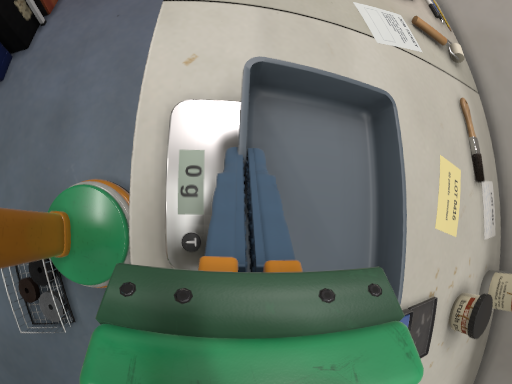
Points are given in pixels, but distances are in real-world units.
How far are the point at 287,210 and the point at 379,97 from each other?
13.8 centimetres

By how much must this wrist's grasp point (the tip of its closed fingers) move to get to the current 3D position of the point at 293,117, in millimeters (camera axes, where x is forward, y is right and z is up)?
(34, 40, 41)

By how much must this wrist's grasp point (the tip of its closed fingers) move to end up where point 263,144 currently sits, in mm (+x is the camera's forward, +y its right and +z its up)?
(24, 14, 15)

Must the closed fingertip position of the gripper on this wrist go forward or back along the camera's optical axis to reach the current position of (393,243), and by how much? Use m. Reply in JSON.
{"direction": "forward", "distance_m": 0.020}

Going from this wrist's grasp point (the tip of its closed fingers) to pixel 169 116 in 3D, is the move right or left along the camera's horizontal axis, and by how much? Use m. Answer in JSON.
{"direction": "left", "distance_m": 0.083}

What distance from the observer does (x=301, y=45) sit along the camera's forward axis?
286mm

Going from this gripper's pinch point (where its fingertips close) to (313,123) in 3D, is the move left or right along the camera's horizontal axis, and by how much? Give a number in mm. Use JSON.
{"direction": "right", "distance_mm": 59}

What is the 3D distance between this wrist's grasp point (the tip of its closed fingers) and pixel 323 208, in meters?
0.080

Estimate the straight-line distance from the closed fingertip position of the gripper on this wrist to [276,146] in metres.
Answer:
0.039

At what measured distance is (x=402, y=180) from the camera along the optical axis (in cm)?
18.3

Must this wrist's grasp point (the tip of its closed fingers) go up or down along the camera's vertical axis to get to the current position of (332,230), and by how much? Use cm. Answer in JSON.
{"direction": "down", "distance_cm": 5.6}

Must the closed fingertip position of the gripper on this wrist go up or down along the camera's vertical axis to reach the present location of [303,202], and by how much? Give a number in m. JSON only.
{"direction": "down", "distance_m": 0.031}

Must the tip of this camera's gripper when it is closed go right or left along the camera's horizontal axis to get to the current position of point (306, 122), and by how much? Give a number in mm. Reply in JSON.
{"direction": "right", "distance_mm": 52}

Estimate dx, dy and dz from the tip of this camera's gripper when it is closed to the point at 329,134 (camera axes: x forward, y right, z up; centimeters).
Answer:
(4.1, 7.4, 2.9)

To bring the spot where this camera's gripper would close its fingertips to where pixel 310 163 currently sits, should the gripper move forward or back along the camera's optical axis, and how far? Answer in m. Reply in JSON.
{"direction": "forward", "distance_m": 0.033}

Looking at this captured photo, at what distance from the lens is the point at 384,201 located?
7.90 inches

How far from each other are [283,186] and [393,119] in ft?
0.401

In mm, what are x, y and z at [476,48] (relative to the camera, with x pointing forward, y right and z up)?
(396, 626, 408)

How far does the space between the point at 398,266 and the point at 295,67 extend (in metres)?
0.185

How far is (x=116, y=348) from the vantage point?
3.9 centimetres
